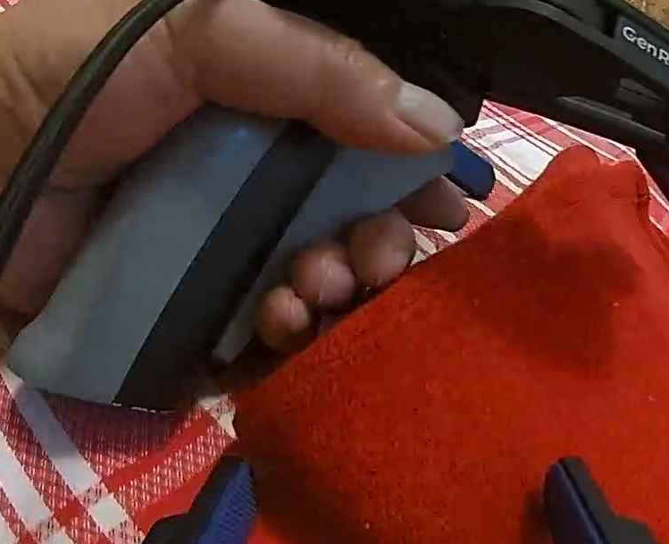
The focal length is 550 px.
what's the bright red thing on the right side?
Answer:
it's a piece of red fuzzy cloth.
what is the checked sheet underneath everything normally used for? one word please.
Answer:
covering
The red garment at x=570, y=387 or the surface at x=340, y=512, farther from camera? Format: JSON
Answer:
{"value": "red garment at x=570, y=387"}
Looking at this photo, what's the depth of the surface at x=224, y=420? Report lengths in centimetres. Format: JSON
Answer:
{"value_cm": 13.1}
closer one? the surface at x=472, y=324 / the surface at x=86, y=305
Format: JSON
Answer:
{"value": "surface at x=86, y=305"}
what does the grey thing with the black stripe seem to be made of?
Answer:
it looks like it's made of plastic.
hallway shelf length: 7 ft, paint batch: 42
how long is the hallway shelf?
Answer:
the hallway shelf is 7 ft long.
